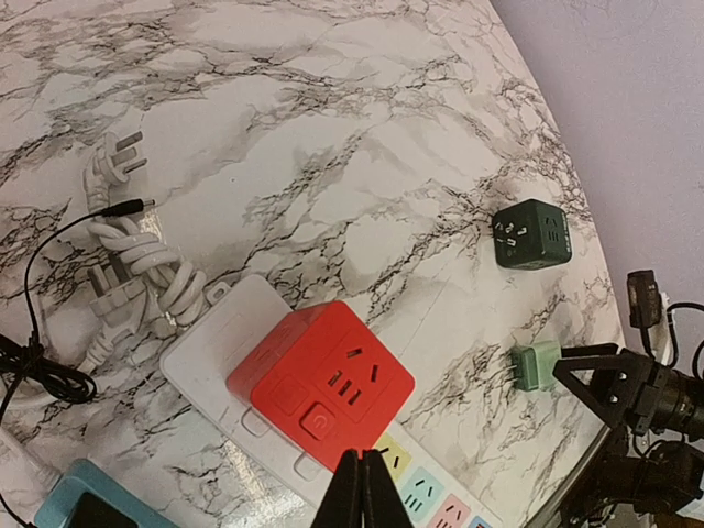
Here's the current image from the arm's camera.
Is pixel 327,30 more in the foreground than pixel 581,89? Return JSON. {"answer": true}
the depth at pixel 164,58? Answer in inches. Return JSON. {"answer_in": 8.7}
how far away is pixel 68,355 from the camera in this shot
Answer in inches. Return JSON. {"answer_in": 6.6}
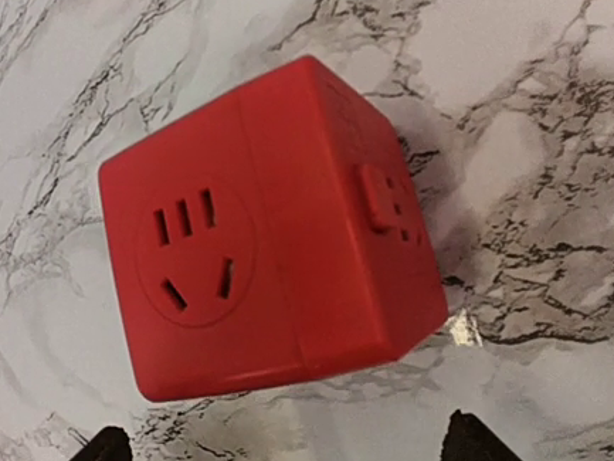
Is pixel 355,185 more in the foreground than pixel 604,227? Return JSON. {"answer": true}
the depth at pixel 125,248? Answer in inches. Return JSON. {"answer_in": 4.0}
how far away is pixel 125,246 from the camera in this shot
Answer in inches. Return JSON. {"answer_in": 4.0}
